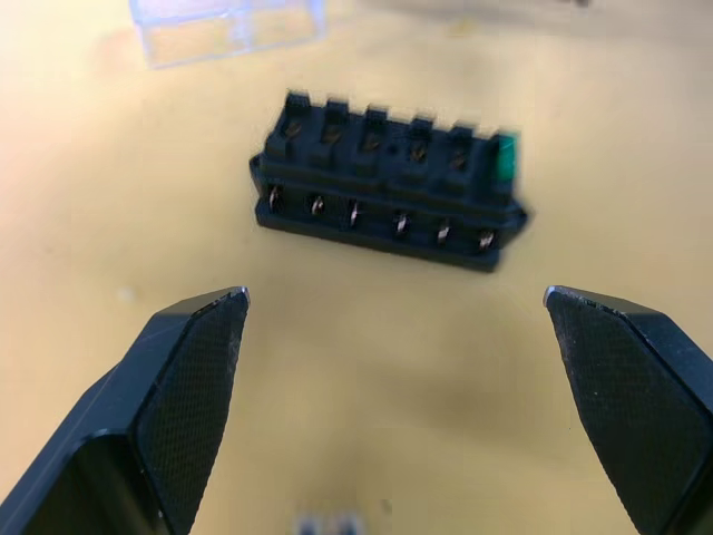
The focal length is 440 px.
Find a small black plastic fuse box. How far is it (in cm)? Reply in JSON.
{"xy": [364, 178], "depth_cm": 15.1}
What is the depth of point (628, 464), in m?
0.072
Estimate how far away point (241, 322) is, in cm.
9.8
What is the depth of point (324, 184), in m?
0.154
